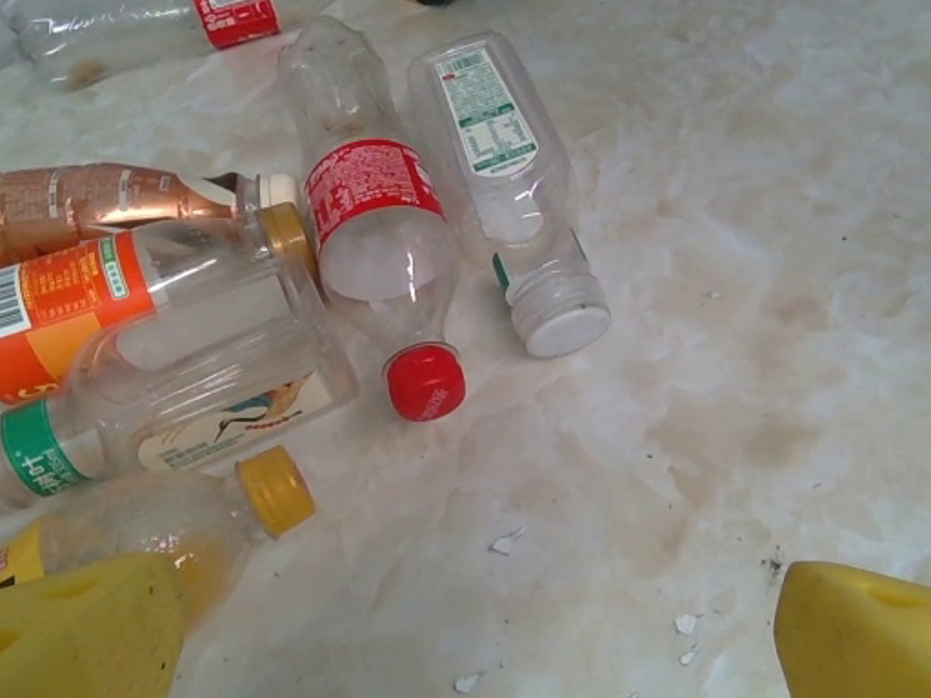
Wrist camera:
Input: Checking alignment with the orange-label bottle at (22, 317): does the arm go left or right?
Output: To grasp the orange-label bottle at (22, 317), the jaws have to slide left.
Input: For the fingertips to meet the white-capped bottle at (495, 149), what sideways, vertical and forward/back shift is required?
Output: In the tool frame, the white-capped bottle at (495, 149) is offset from the fingertips by 7 mm to the right, 5 mm up and 255 mm forward.
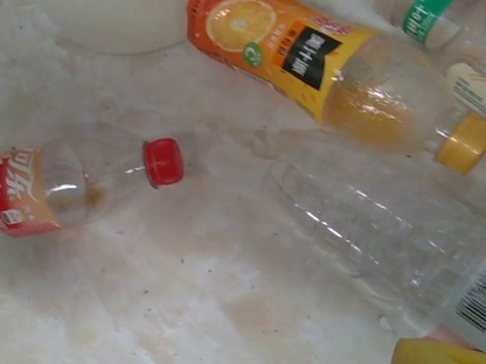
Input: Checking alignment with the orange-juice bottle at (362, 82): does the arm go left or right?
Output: To grasp the orange-juice bottle at (362, 82), the jaws have to slide right.
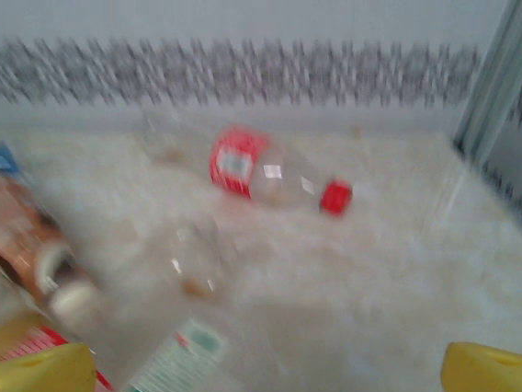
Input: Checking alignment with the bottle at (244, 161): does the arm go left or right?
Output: To grasp the bottle at (244, 161), the jaws have to slide left.
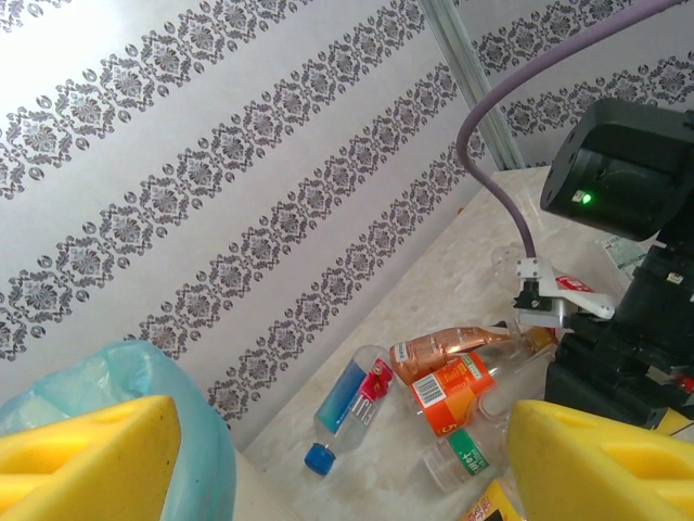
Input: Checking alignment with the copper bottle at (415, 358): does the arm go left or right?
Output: To grasp the copper bottle at (415, 358), the jaws have to slide right.
